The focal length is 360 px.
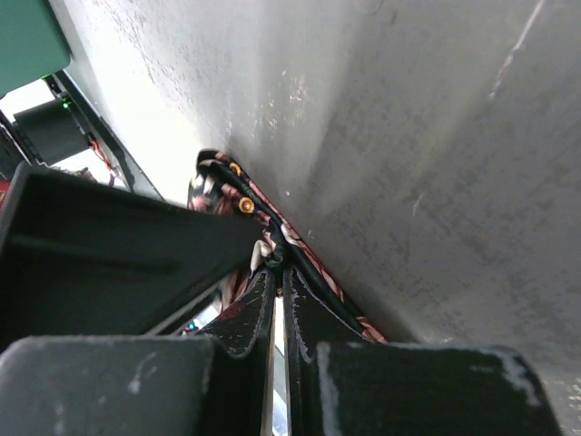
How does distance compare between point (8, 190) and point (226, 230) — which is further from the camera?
point (226, 230)

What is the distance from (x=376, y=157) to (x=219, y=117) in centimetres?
7.6

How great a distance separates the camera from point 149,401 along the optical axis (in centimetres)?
3.1

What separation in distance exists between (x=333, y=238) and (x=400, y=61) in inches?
2.45

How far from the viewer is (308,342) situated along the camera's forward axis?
0.233 feet

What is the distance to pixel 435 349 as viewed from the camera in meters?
0.034

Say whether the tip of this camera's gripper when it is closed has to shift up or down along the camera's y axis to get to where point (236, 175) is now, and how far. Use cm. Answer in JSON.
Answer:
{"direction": "up", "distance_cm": 3.8}

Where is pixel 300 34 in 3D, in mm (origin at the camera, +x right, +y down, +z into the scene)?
(2, -41, 77)

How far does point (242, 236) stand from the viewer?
131 millimetres

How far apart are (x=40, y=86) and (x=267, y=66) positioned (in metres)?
0.450

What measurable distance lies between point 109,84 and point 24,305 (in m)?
0.209

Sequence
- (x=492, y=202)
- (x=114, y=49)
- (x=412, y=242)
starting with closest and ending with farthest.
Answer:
1. (x=492, y=202)
2. (x=412, y=242)
3. (x=114, y=49)

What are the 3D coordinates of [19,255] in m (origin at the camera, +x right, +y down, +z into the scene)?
(-0.075, 0.010, 0.097)

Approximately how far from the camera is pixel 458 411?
0.031 m

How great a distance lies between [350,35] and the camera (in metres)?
0.067

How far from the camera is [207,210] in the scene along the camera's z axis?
0.140 metres

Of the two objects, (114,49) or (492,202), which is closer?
(492,202)

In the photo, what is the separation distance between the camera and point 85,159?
43.1 cm

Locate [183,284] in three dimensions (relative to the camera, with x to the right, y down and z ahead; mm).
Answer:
(-34, 20, 114)

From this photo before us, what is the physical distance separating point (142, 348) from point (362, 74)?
6.1 centimetres

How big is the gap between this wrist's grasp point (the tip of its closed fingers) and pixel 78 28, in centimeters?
22.5

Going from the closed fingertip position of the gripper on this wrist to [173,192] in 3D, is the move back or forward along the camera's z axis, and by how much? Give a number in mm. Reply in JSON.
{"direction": "forward", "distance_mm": 129}

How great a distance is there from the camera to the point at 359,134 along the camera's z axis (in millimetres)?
79

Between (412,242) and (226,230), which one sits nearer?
(412,242)

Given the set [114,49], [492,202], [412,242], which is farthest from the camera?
[114,49]

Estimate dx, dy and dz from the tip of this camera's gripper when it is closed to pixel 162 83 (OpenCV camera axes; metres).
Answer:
(-0.055, -0.084, 0.014)

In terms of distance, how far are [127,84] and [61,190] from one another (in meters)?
0.132
